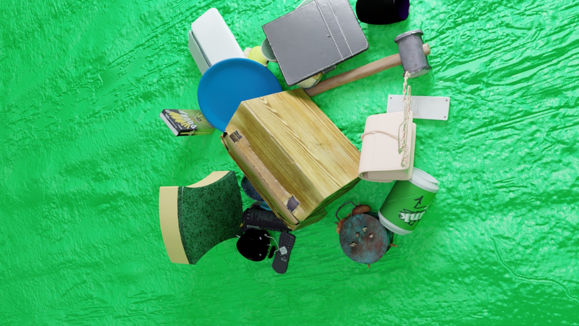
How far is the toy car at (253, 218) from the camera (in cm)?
116.3
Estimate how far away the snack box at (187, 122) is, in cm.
116.3
